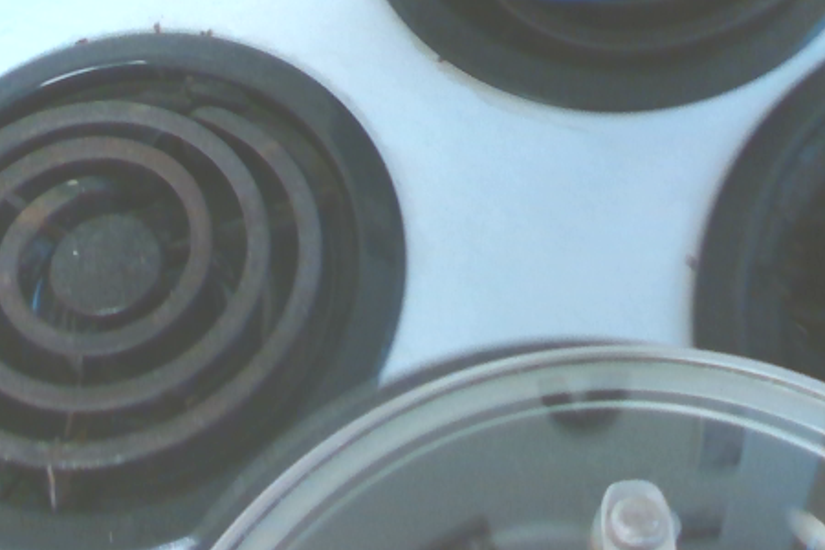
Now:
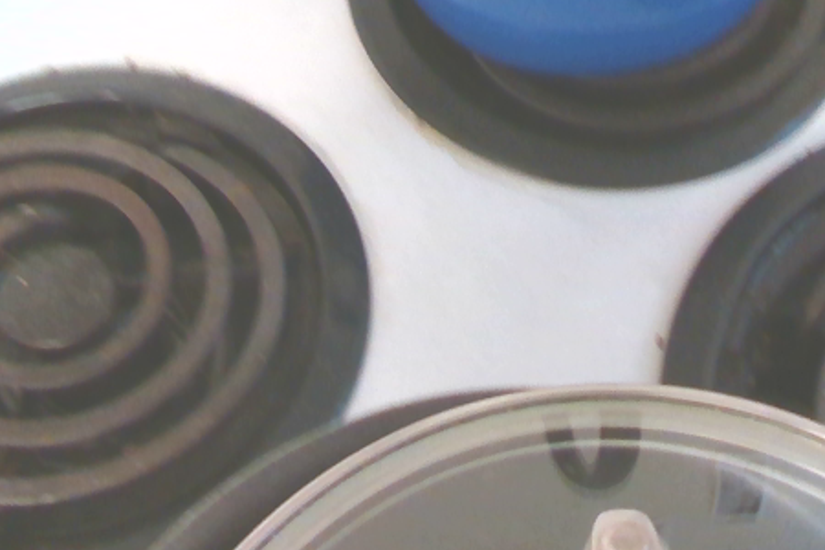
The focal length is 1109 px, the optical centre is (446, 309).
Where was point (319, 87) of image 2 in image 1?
[340, 34]
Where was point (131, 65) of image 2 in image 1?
[157, 28]
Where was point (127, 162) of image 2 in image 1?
[161, 127]
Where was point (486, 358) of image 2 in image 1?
[522, 291]
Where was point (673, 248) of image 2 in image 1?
[701, 165]
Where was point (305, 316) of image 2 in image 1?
[343, 264]
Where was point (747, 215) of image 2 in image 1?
[772, 126]
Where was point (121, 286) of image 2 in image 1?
[167, 250]
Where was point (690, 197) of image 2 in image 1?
[715, 112]
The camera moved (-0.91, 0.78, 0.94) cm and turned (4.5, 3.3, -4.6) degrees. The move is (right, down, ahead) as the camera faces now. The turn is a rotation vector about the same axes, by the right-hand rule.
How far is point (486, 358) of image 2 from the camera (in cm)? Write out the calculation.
Same point in image 1: (522, 291)
Lens distortion: small
Without the rotation = (522, 291) rotated by (-4.5, -3.3, 4.6) degrees = (456, 382)
Parallax in x = 456 - 486 = -30 px
Pixels from centre = 456 - 446 = 10 px
Depth = (focal length * move right - pixels from centre * move ahead) / parallax = (1109 * (-0.91) - 10 * 0.94) / (-30) = (-1009.19 - 9.4) / (-30) = -1018.59 / (-30) = 34.0 cm
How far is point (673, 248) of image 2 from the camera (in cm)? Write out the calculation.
Same point in image 1: (701, 165)
Lens distortion: small
Without the rotation = (701, 165) rotated by (-4.5, -3.3, 4.6) degrees = (640, 272)
Parallax in x = 640 - 673 = -33 px
Pixels from centre = 640 - 446 = 194 px
Depth = (focal length * move right - pixels from centre * move ahead) / parallax = (1109 * (-0.91) - 194 * 0.94) / (-33) = (-1009.19 - 182.36) / (-33) = -1191.55 / (-33) = 36.1 cm
